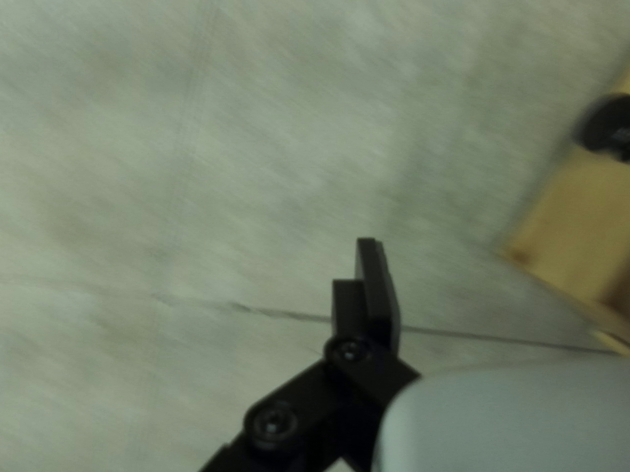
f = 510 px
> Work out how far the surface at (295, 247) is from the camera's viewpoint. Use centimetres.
~26.7 centimetres.
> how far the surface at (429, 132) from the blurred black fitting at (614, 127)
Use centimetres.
~8.5 centimetres.
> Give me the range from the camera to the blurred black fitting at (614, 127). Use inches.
~9.5 inches.
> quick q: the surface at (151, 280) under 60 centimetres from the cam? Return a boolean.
True
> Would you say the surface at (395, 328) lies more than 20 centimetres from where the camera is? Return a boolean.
False
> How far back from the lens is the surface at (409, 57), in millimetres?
~252 millimetres.
